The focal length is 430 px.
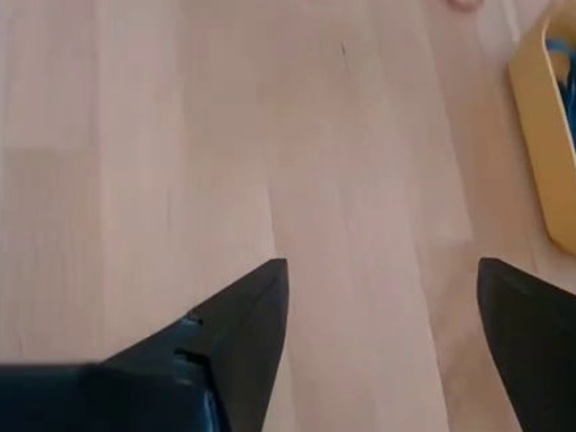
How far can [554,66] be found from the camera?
0.316m

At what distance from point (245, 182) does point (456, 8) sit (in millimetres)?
237

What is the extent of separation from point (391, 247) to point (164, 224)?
14.0 cm

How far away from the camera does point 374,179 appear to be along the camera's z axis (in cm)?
28.7

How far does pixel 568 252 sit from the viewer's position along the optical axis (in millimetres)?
300

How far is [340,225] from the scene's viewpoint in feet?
0.901

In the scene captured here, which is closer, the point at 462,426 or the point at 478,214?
the point at 462,426

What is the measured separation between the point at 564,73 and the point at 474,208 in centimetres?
14.1

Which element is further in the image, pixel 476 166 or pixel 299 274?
pixel 476 166

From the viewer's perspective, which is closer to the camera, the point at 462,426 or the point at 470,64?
the point at 462,426

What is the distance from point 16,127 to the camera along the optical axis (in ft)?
0.837

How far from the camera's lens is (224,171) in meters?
0.270

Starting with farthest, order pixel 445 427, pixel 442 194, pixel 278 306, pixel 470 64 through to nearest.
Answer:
pixel 470 64, pixel 442 194, pixel 445 427, pixel 278 306

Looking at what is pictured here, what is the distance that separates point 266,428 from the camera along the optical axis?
236 mm

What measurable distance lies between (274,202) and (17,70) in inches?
6.46

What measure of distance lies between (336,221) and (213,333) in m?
0.209

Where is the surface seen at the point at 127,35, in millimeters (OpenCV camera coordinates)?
(-100, -114, 282)

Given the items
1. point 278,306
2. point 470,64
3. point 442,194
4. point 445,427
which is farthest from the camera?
point 470,64

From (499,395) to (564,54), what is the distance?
257 millimetres

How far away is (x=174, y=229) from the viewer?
255 millimetres

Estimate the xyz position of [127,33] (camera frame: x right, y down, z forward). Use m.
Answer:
(-0.100, -0.115, 0.282)

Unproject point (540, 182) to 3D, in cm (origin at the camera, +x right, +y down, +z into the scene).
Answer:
(18.8, -2.5, 29.8)

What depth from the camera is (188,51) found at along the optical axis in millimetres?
287
